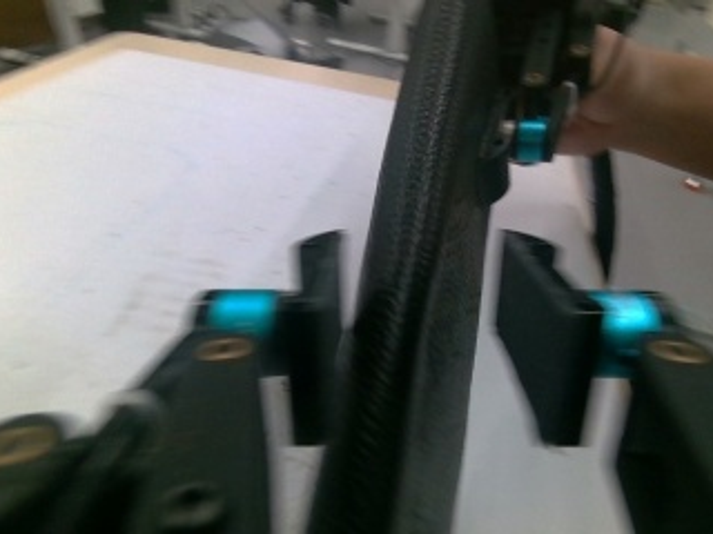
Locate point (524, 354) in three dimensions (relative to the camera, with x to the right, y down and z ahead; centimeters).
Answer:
(3.5, 1.8, 9.9)

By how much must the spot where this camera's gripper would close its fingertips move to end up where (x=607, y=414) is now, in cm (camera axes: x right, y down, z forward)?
(11.0, 6.6, 12.1)

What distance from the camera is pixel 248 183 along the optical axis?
0.364 meters

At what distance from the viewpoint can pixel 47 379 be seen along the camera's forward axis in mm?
225

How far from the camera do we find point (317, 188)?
1.209 ft

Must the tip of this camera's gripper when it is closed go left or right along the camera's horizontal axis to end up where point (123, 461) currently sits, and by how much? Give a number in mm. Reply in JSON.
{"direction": "left", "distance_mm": 43}

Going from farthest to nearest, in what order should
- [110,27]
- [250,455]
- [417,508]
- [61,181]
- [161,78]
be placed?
[110,27] > [161,78] > [61,181] > [417,508] > [250,455]

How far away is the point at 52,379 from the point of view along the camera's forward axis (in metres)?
0.225

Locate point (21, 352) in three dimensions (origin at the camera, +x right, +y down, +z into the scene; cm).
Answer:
(-15.8, 4.1, 23.5)

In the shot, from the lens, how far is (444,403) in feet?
0.374

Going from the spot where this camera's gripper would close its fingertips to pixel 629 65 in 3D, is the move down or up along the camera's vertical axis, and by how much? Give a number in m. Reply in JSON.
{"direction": "up", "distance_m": 0.124}

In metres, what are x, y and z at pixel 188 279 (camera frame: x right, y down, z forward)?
(-0.096, 0.007, 0.281)

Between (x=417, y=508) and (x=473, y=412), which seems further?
(x=473, y=412)

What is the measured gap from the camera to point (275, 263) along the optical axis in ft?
0.982

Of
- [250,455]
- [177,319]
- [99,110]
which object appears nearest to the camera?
[250,455]

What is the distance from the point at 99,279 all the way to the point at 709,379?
28.5 centimetres

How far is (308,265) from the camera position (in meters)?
0.103

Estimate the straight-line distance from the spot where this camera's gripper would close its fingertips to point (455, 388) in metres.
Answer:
0.029

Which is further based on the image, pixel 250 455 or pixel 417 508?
pixel 417 508

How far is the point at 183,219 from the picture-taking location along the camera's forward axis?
0.324 meters

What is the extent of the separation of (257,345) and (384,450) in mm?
32

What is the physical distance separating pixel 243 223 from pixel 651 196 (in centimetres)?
213.2

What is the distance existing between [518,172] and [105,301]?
0.336 metres

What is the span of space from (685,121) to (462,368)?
25.8 cm

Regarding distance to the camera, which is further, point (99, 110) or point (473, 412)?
point (99, 110)

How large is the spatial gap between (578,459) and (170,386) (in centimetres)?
20.8

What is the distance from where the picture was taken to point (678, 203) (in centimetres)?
195.3
